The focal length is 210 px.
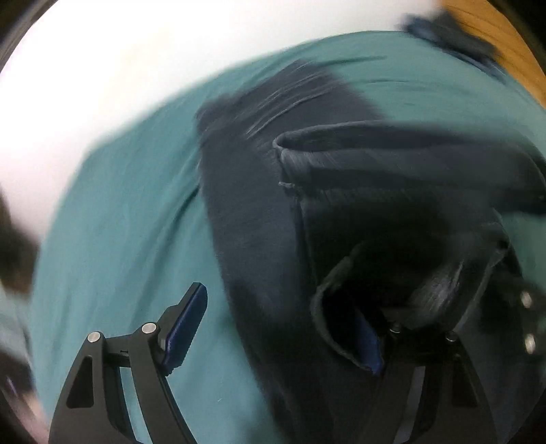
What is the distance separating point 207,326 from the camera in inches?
5.31

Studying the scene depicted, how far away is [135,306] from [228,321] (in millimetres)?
108

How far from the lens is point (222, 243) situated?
0.167 m

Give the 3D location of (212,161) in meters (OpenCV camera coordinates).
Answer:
(-0.067, -0.078, 0.226)

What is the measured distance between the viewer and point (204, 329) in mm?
134

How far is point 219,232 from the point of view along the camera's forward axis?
0.173 m

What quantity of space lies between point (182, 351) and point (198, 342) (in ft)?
0.235

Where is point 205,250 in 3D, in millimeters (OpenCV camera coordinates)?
(-54, 17, 167)

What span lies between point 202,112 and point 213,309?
0.325m

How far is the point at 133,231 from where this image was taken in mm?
211

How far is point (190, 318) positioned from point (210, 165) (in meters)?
0.182

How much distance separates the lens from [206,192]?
0.203 m

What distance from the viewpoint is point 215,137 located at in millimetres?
253

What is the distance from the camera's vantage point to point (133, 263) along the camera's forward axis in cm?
18.8

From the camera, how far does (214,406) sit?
0.103 m

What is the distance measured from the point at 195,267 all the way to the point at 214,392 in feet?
0.326

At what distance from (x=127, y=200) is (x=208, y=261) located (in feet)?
0.630

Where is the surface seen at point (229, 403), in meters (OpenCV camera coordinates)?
(-0.028, 0.115, 0.103)
